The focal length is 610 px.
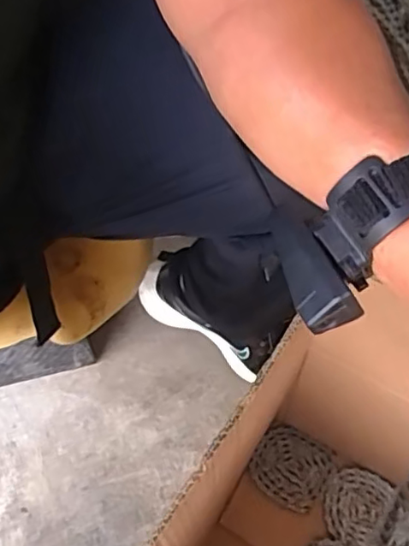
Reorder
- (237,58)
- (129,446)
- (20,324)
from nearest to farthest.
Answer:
(237,58) < (20,324) < (129,446)

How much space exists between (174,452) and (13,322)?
0.982 feet

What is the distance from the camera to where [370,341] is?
0.517 metres

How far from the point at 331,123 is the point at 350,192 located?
0.036 meters

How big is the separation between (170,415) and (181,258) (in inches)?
8.68

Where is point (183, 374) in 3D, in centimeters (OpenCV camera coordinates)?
(-2.9, 13.9, 82.8)

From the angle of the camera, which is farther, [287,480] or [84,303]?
[287,480]

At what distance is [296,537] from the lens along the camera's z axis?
0.704 meters

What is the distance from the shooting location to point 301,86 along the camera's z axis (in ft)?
0.994

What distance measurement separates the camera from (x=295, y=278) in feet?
1.048

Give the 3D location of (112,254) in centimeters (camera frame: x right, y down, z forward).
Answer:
(-9.6, -1.9, 62.6)

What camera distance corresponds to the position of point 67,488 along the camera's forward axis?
0.750 meters

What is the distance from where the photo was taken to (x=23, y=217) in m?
0.456

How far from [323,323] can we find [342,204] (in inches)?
2.49

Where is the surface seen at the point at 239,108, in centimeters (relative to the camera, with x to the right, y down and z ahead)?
(1.9, -8.9, 32.9)

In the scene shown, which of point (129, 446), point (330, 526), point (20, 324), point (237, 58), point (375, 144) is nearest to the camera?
point (375, 144)

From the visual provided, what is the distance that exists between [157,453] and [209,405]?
0.093 m

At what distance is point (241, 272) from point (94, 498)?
0.373 metres

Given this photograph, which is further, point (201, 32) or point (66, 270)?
point (66, 270)

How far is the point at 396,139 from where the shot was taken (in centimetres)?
28.8

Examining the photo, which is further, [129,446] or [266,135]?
[129,446]

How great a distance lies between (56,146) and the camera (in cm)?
44.7

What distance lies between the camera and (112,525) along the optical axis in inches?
28.73
